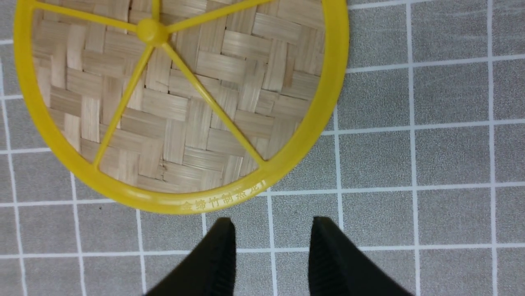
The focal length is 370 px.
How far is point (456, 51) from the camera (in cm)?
23.1
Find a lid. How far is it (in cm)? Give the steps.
Location: (184, 111)
Edges: (28, 106), (333, 106)
Apparent span = 333 - 28 = 305 px
Physical span ≈ 20.2 cm
Depth = focal length × physical span / apparent span = 370 × 20.2 / 305 = 24.5 cm
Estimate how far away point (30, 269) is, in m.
0.28
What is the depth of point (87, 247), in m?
0.27
